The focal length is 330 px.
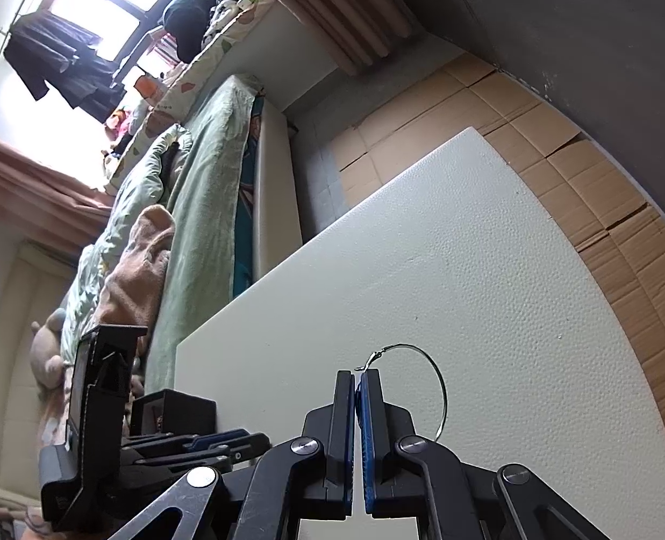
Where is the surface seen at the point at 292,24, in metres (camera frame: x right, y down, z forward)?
(-0.212, -1.169, 1.251)

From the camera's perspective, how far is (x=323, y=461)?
0.245ft

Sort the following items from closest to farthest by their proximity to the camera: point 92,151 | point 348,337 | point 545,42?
point 348,337 → point 545,42 → point 92,151

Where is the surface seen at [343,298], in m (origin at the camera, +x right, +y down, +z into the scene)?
(0.009, 0.022, 0.252)

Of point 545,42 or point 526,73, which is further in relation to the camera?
point 526,73

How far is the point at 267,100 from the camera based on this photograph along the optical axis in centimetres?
148.6

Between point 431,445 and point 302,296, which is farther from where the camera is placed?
point 302,296

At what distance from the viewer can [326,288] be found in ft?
0.889

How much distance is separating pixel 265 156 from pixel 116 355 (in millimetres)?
1014

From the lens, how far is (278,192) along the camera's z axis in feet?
3.252

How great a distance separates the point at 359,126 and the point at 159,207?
2.808 ft

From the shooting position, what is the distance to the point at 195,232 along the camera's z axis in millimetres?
613

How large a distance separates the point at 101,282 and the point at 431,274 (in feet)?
3.515

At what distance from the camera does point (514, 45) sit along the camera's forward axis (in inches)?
25.37

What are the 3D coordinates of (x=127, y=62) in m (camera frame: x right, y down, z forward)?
(-1.105, -1.129, 1.254)

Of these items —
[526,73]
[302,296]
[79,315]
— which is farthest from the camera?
[79,315]

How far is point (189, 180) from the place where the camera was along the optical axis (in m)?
0.788

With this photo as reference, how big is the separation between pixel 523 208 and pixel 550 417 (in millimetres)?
124

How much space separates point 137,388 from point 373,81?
146.9 centimetres

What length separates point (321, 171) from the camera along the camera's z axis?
1252 mm

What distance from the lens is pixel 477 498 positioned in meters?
0.057

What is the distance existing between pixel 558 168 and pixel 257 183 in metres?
0.801

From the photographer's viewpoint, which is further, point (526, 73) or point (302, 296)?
point (526, 73)
